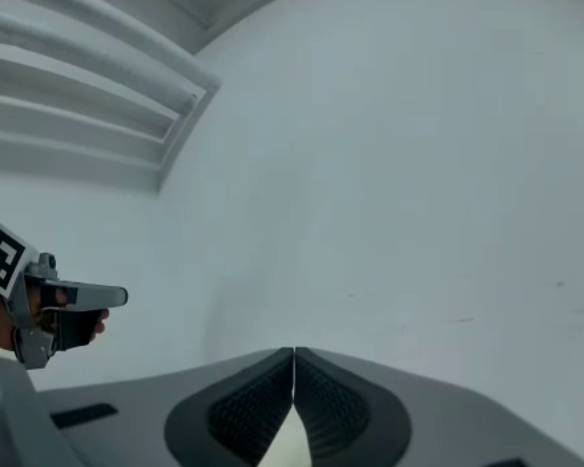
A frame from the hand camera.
Operator: In terms of distance to the camera, which is greater: point x=268, y=289 or point x=341, y=145?
Robot: Point x=268, y=289
Operator: What's farther from the viewpoint: point x=166, y=149 or point x=257, y=91?
Robot: Point x=166, y=149
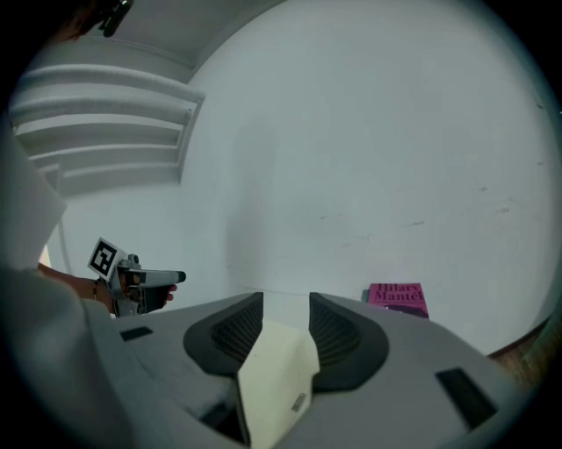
Operator: In terms of distance to the camera, which is greater: point x=382, y=231 or point x=175, y=132?
Robot: Point x=175, y=132
Operator: What's farther from the viewpoint: point x=369, y=118 or point x=268, y=258?
Robot: Point x=268, y=258
